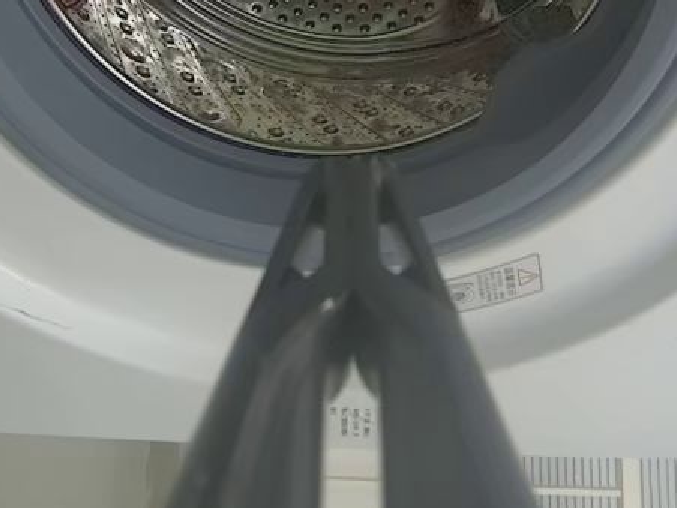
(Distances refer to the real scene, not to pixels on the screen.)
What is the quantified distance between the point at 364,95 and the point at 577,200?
14.75 inches

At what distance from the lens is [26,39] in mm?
355

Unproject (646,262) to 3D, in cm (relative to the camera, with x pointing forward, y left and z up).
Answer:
(37.1, -15.4, -0.4)

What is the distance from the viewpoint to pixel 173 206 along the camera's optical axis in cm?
37.8

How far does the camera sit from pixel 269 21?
726 mm

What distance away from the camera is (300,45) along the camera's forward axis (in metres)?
0.733

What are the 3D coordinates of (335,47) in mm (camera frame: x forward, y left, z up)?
(734, 3, 209)

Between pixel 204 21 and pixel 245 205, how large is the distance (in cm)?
37.5

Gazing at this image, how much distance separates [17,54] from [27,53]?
0.040 feet

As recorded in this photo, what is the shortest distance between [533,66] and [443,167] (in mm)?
71

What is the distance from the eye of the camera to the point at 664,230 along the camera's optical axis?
359mm

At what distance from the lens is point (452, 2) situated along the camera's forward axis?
0.692m

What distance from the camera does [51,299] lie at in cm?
41.6

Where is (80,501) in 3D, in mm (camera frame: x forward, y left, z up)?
(1318, 428, -405)

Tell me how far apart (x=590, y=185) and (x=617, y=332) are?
8.5cm

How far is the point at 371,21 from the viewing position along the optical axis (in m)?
0.720

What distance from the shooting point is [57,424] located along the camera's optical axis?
474 millimetres

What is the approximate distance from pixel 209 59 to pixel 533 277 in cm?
41.9
